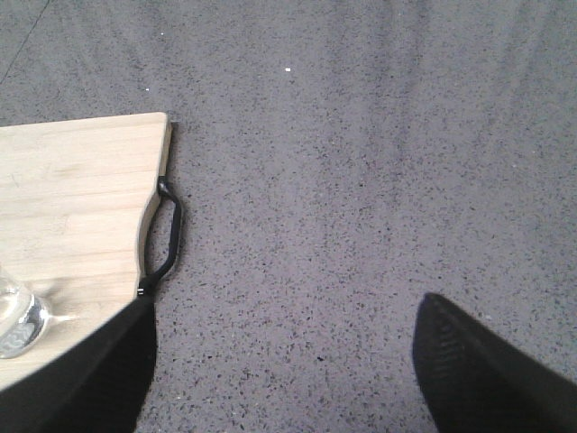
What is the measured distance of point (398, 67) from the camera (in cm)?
46.9

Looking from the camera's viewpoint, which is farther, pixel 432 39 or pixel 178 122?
pixel 432 39

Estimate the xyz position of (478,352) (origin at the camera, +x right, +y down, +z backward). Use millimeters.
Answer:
(35, 27, -84)

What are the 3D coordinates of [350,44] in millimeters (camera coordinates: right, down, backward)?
(66, -184, -503)

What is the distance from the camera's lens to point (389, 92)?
44.5 cm

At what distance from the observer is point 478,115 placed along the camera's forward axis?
1.358 feet

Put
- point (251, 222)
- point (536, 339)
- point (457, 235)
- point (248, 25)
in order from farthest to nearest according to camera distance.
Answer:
point (248, 25) → point (251, 222) → point (457, 235) → point (536, 339)

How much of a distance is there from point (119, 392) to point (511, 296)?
281 millimetres

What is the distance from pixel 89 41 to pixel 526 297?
0.545m

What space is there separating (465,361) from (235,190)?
1.007 ft

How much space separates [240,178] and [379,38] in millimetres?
250

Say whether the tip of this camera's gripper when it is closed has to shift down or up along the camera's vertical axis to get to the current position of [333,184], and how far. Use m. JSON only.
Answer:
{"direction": "up", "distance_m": 0.051}

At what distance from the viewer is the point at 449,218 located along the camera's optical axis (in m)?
0.345

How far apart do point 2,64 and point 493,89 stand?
553 mm

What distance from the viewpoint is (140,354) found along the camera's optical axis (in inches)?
4.07

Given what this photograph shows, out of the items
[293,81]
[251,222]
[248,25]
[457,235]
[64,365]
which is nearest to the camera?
[64,365]

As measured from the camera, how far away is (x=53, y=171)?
38.6 cm

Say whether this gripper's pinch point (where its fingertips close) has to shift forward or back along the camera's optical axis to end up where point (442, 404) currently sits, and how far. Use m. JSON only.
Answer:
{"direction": "back", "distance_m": 0.018}

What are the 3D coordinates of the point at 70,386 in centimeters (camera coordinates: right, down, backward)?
(-3.8, 3.1, -7.6)

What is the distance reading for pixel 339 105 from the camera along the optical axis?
1.442 ft

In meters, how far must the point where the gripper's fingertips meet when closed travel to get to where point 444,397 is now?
0.039

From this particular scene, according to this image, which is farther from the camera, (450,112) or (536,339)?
(450,112)

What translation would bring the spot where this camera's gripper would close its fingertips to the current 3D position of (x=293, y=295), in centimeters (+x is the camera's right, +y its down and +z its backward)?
(0.0, 3.1, -19.8)

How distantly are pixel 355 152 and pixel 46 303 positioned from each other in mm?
270

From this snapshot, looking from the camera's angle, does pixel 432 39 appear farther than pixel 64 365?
Yes

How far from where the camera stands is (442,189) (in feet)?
1.192

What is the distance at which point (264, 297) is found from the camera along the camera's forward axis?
12.42 inches
